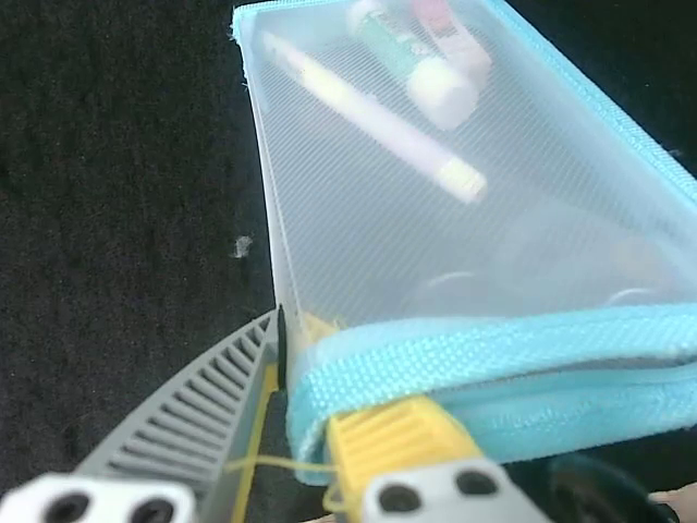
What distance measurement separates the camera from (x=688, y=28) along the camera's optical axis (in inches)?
12.96

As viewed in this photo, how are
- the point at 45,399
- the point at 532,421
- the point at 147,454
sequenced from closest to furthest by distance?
the point at 147,454 < the point at 532,421 < the point at 45,399

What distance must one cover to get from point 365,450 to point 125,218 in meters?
0.246

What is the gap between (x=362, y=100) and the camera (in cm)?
26.3

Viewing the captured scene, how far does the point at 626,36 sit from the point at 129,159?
1.089 ft

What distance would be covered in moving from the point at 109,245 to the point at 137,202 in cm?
2.9

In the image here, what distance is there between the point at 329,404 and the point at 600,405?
73mm

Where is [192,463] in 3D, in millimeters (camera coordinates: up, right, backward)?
(-33, -26, -82)

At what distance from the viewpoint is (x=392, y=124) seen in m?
0.254

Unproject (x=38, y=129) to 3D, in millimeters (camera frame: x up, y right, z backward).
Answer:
(79, -184, -294)

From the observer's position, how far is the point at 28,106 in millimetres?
295

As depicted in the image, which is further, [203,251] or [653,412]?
[203,251]

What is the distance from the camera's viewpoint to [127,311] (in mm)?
270

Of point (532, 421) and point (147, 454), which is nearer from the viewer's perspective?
point (147, 454)

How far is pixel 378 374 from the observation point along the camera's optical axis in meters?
0.098

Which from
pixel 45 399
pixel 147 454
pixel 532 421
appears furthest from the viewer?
pixel 45 399

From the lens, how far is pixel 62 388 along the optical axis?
0.267m

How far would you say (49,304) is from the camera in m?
0.275

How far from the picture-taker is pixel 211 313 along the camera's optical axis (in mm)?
266

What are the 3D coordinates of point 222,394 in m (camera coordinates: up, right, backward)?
(-0.027, -0.025, -0.099)

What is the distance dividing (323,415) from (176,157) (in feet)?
0.761

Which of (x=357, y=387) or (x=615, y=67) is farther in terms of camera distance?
(x=615, y=67)

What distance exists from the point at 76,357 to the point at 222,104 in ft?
0.533
